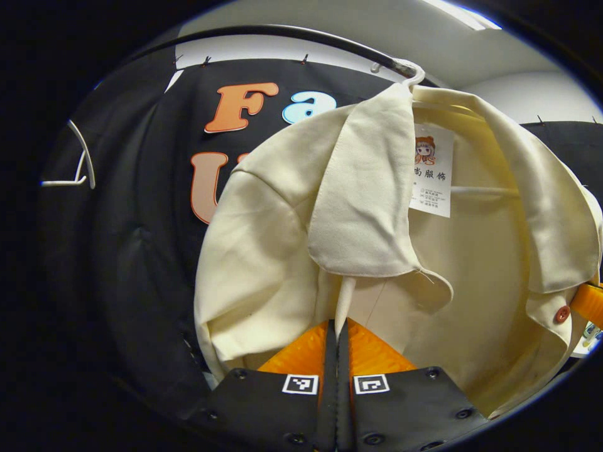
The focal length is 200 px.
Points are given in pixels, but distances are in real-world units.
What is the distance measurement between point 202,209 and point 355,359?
69.4cm

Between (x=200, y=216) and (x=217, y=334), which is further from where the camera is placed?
(x=200, y=216)

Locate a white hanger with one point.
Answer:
(418, 72)

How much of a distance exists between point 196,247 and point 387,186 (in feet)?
2.38

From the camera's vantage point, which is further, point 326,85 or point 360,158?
point 326,85

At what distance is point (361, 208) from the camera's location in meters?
0.12

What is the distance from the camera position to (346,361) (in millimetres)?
82

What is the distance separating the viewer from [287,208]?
0.16 meters

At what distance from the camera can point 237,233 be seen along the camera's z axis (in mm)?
155

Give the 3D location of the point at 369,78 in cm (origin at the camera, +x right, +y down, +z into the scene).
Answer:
(30.8, -89.4, 74.2)

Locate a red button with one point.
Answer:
(562, 314)

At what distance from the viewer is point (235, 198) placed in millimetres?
157

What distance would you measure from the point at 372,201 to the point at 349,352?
10.6 centimetres

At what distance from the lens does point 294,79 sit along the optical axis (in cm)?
69.1

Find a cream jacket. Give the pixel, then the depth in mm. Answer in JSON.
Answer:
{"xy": [262, 252], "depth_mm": 158}

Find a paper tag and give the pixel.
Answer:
(432,179)

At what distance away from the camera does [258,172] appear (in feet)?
0.51

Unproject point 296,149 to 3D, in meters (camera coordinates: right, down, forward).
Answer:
(-0.007, -0.073, 0.158)

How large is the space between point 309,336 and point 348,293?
0.04m

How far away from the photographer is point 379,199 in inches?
4.67

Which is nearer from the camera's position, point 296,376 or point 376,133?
point 296,376
